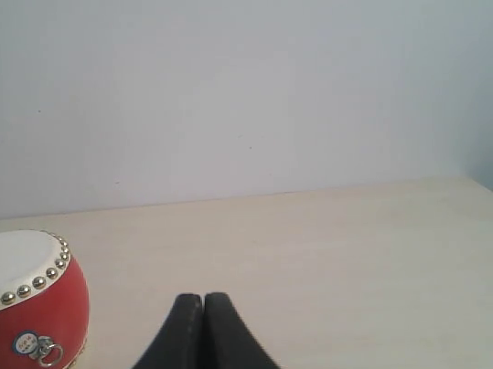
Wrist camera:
how far sideways is the drum from the tool tip
No need to be exact. Tell me briefly.
Probably 145 mm to the left.
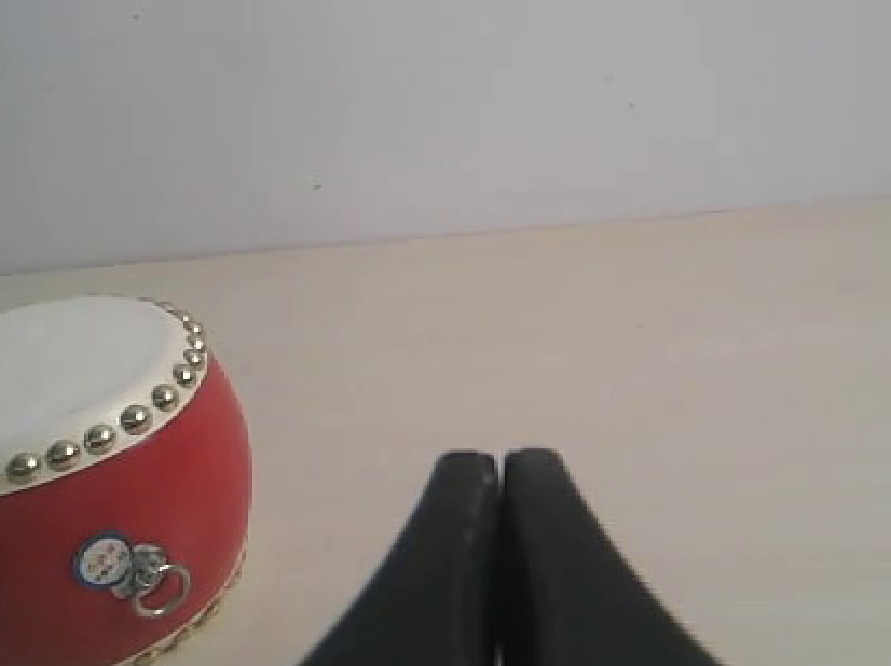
how far sideways is the drum from the tool tip
No need to be exact. Tell me briefly.
Probably 139 mm to the left.
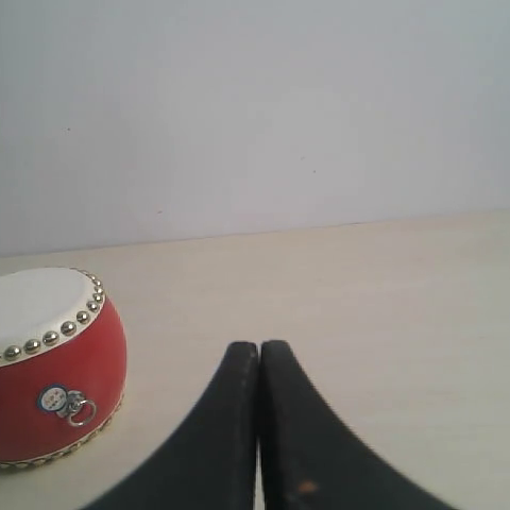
how far sideways is the drum from the tool tip
No need to be exact. Tell me briefly.
Probably 145 mm to the left.
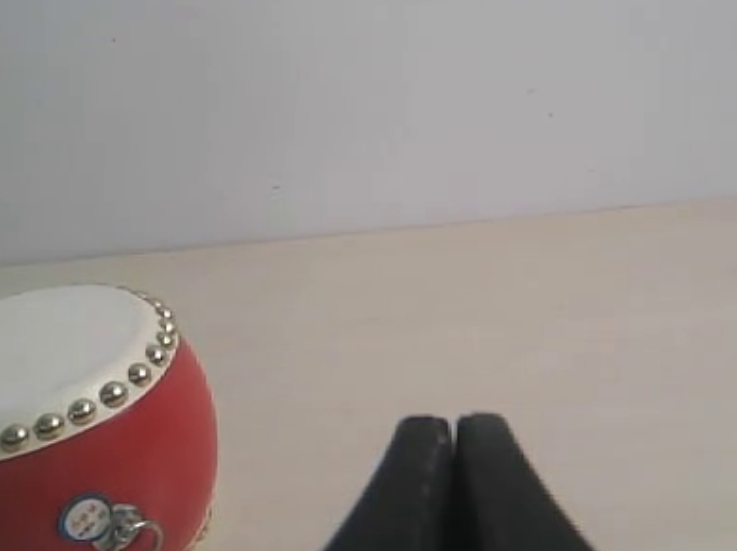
how far sideways is the drum from the tool tip
No need to be exact. Tell me briefly.
Probably 146 mm to the left.
